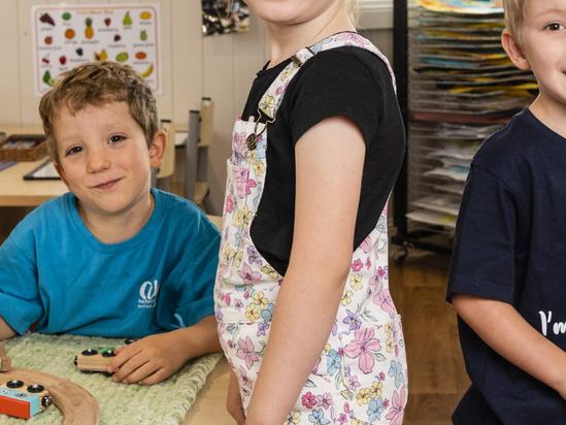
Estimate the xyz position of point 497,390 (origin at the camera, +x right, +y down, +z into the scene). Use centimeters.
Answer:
(24, 20, 129)

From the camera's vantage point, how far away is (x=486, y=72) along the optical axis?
4.05 m

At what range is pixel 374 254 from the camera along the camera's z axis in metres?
1.11

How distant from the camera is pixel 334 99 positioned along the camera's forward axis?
1.00 m

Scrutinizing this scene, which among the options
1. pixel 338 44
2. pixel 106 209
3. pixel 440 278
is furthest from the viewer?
pixel 440 278

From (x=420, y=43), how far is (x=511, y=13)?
297 cm

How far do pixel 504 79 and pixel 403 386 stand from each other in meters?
3.02

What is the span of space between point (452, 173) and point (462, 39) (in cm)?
50

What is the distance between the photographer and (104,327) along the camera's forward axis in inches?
60.0

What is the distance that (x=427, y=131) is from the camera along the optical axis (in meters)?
4.30

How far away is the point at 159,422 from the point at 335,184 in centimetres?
35

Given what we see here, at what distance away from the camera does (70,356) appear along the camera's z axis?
4.66ft

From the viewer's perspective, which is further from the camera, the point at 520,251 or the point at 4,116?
the point at 4,116

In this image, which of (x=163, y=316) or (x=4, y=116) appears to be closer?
(x=163, y=316)

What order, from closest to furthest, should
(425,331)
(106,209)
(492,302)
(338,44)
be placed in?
(338,44) < (492,302) < (106,209) < (425,331)

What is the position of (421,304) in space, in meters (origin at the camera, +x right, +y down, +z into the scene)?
(0.48, 0.32, 3.92)

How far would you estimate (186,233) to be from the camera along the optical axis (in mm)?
1557

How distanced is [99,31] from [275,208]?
316cm

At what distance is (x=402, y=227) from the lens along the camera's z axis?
4.56 m

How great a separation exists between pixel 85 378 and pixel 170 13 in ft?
9.52

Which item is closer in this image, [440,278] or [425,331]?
[425,331]

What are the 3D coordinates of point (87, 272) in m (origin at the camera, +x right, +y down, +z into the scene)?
(-0.26, 0.08, 1.53)

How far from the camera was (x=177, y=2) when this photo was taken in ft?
13.4
